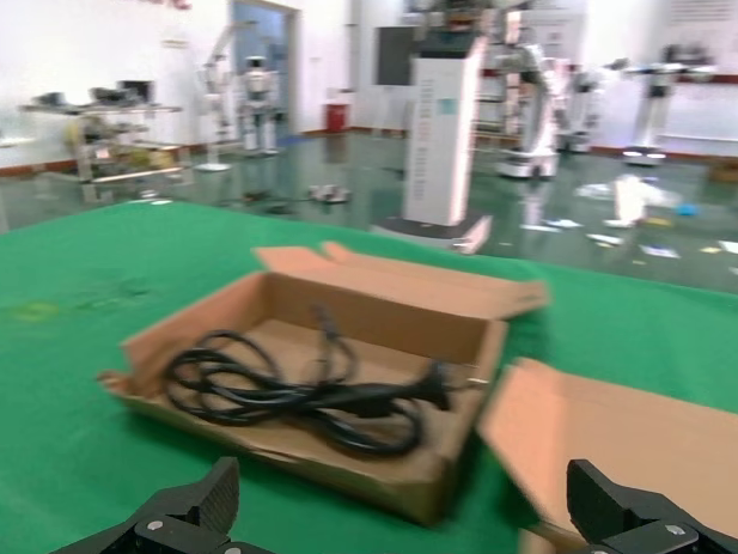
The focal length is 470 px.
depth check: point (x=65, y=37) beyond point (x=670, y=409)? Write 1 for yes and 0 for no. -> 1
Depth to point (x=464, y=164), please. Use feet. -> Depth: 8.3 ft.
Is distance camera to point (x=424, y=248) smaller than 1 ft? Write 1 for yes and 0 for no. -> 0
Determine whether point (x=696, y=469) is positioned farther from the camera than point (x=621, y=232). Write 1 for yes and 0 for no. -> 0
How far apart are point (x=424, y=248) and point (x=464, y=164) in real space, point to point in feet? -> Close to 6.4 ft.
